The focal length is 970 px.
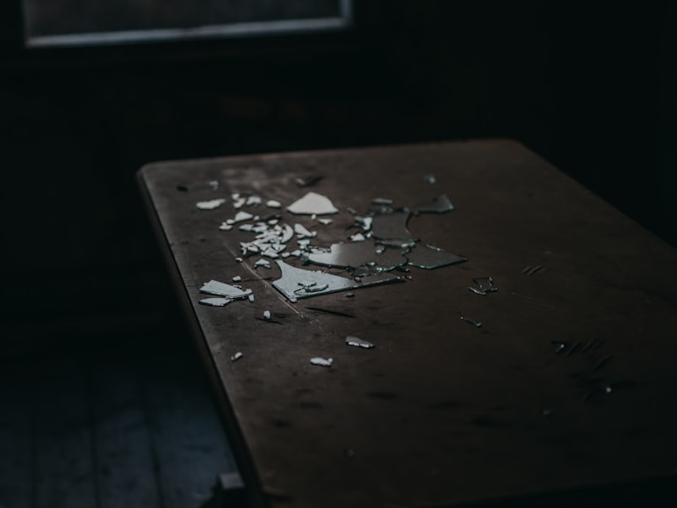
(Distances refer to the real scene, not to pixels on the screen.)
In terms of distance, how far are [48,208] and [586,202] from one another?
1.67 meters

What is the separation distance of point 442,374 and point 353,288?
0.98 ft

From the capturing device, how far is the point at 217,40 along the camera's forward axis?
2847 millimetres

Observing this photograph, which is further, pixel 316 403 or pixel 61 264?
pixel 61 264

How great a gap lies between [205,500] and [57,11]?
23.1 ft

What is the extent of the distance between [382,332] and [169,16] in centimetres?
724

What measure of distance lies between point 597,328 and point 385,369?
333 millimetres

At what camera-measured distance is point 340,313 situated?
1.44 metres

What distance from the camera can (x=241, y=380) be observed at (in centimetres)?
125

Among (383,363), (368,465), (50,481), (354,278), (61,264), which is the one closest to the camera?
(368,465)

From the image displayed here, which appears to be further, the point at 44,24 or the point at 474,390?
the point at 44,24

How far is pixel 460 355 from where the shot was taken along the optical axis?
1320 mm

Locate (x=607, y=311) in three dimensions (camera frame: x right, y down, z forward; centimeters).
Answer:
(40, 9, 145)

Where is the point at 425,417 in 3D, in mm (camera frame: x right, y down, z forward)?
(106, 199, 1175)

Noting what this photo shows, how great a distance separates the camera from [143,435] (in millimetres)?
2506

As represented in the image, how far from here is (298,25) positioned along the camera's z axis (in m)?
2.92

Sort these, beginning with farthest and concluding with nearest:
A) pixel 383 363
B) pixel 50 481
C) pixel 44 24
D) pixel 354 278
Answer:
1. pixel 44 24
2. pixel 50 481
3. pixel 354 278
4. pixel 383 363

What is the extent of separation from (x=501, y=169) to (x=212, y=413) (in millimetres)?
1047

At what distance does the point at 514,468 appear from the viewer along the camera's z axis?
3.51ft

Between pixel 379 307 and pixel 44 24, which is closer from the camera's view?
pixel 379 307

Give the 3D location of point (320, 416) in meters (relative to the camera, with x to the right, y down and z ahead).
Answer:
(-0.02, 0.20, 1.17)

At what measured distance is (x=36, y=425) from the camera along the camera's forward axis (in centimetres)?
253

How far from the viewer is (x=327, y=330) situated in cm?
139
